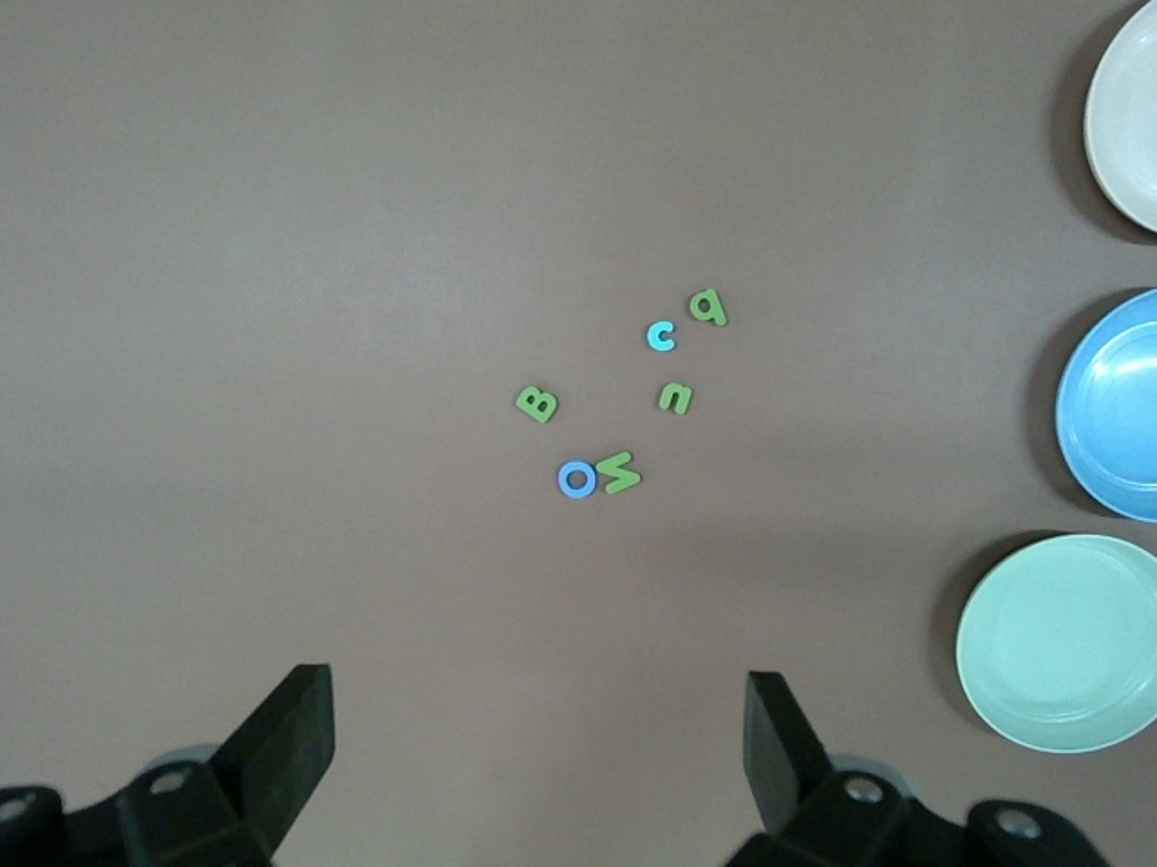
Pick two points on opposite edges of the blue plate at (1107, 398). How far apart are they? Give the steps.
Actual size ≈ 15.7 cm
Edge pixels: (1106, 316), (1106, 504)
Size in pixels = 504 - 316 = 188 px
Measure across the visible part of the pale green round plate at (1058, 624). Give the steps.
Actual size ≈ 19.1 cm
Edge pixels: (1056, 539), (1056, 752)
Size in pixels = 752 - 539 = 213 px
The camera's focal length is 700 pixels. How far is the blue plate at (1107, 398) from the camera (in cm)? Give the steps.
Distance = focal length × actual size / size in pixels = 700 × 15.7 / 188 = 58.5 cm
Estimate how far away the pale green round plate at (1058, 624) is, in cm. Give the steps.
Distance = focal length × actual size / size in pixels = 700 × 19.1 / 213 = 62.8 cm
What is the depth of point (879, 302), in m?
0.591
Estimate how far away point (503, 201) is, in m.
0.590
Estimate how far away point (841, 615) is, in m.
0.627
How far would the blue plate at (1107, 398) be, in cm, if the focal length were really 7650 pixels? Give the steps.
Distance = focal length × actual size / size in pixels = 7650 × 15.7 / 188 = 638.9 cm
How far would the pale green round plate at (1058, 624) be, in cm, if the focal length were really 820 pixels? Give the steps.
Distance = focal length × actual size / size in pixels = 820 × 19.1 / 213 = 73.5 cm
